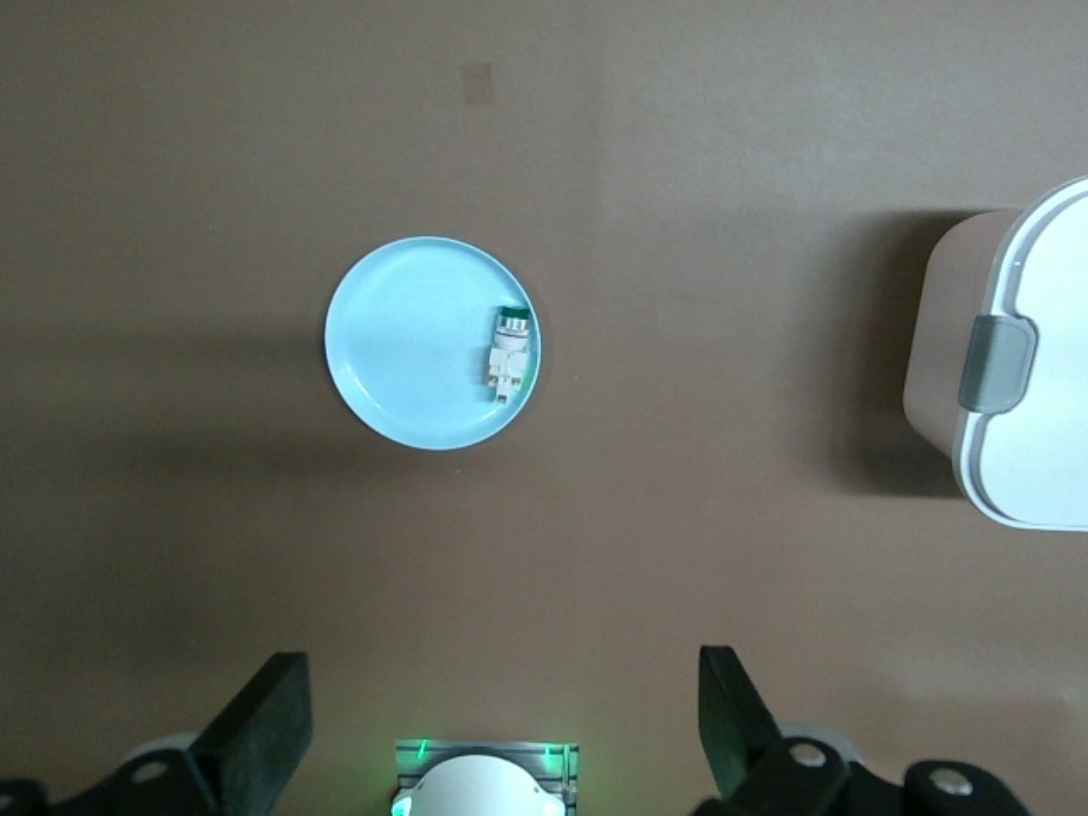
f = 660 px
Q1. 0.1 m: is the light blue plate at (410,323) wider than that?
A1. yes

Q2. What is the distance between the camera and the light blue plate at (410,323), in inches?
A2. about 22.5 in

